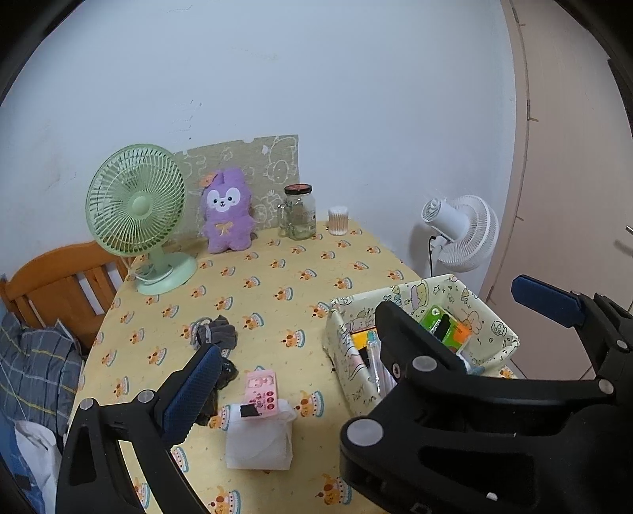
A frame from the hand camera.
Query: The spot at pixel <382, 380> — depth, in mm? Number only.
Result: 252
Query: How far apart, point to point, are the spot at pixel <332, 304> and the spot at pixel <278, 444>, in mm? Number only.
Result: 170
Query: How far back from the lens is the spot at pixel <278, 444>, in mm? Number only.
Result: 206
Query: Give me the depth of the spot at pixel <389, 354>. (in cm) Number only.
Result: 8
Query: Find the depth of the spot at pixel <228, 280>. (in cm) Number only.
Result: 50
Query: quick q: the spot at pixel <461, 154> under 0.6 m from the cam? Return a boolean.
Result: False
